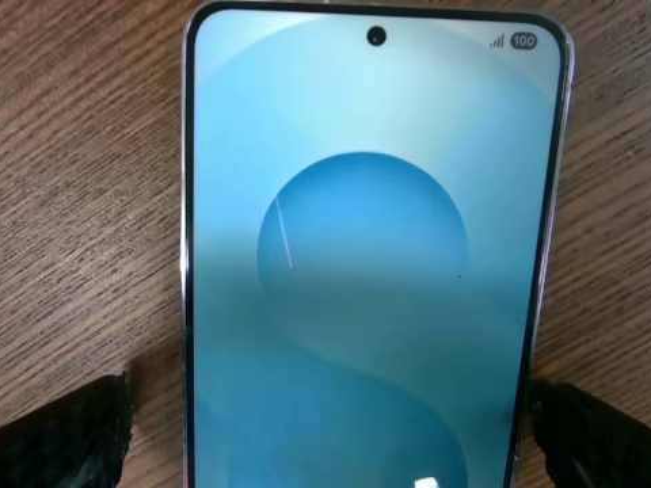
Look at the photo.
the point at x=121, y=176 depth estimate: 9.4cm
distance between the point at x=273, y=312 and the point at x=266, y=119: 3.7cm
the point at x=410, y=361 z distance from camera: 8.8cm
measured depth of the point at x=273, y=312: 8.8cm
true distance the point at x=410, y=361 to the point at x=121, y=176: 7.1cm
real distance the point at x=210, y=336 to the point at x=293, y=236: 2.7cm
